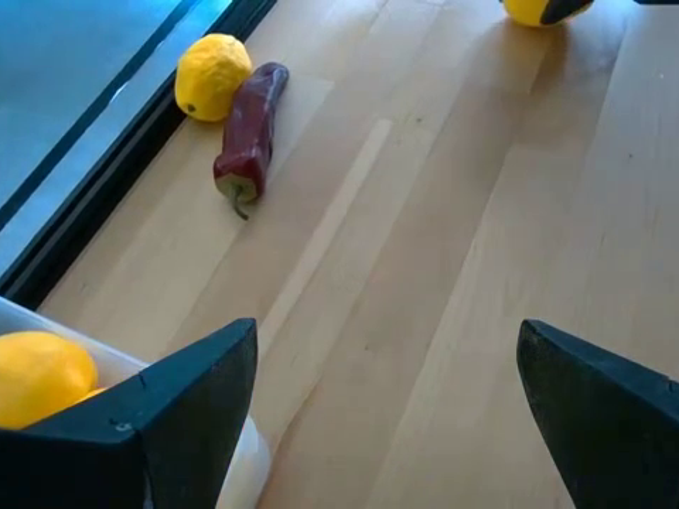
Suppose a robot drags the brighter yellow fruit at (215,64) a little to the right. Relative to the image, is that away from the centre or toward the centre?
toward the centre
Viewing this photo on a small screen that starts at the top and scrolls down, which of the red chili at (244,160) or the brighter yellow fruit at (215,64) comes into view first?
the brighter yellow fruit
